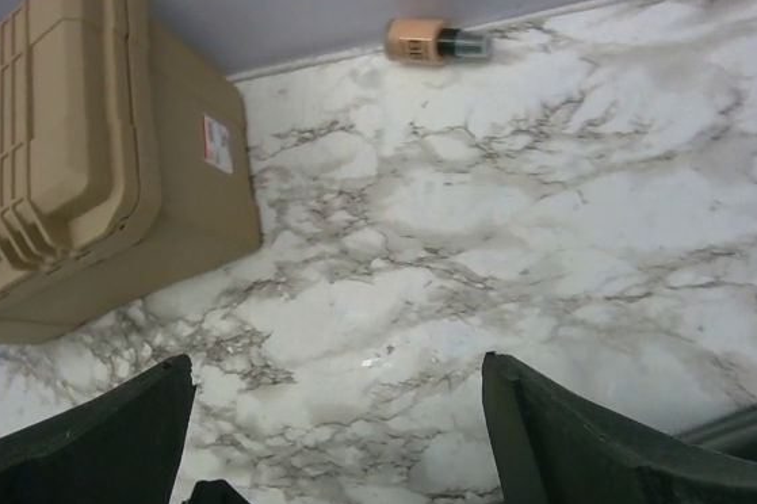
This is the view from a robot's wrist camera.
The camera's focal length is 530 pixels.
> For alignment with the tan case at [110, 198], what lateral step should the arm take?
17.4 cm left
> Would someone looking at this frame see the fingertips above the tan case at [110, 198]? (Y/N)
N
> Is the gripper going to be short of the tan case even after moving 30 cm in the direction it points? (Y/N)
N
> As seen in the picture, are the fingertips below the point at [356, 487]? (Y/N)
N
